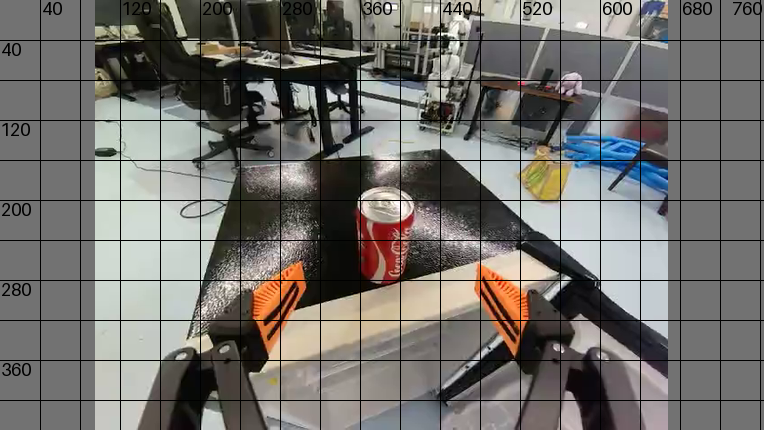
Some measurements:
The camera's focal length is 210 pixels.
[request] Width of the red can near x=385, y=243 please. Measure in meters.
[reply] Maybe 0.052 metres.
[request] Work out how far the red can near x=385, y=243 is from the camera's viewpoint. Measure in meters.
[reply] 0.208 metres, roughly.
